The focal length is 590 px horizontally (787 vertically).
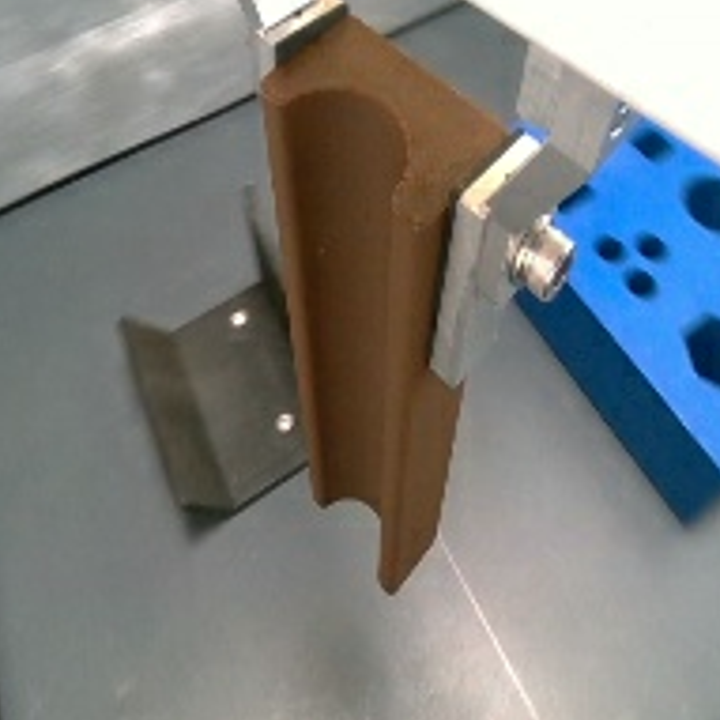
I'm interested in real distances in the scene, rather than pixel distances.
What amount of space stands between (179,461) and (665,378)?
280 millimetres

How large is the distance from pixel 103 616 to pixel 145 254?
0.22m

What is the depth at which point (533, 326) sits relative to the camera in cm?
42.0

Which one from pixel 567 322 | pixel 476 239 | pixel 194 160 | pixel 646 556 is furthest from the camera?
pixel 194 160

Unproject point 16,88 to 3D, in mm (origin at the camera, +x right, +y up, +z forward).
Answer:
(-286, 170, 483)

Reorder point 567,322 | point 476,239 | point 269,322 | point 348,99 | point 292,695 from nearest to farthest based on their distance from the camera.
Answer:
point 476,239 → point 348,99 → point 292,695 → point 567,322 → point 269,322

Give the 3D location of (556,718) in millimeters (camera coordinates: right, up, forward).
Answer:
(101, -139, 304)

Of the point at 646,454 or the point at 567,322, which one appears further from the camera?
the point at 567,322

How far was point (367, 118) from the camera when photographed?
13.2 cm

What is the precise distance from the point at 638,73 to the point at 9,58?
0.55 meters

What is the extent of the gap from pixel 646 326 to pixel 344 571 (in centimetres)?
20.9

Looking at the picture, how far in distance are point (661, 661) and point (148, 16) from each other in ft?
1.73

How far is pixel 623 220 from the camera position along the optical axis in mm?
396

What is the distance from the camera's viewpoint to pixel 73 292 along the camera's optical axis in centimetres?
44.6

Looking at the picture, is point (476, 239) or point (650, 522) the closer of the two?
point (476, 239)

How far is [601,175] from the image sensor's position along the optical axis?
417mm

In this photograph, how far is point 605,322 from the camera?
0.36m

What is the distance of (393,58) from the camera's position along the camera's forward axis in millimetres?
134

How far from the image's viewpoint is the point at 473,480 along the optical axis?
36.7 centimetres

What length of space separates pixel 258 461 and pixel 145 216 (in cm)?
21.1

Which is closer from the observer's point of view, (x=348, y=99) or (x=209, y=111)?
(x=348, y=99)

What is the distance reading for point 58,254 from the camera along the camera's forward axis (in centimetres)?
46.5

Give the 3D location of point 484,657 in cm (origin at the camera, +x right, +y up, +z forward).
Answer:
(6.7, -12.1, 31.8)
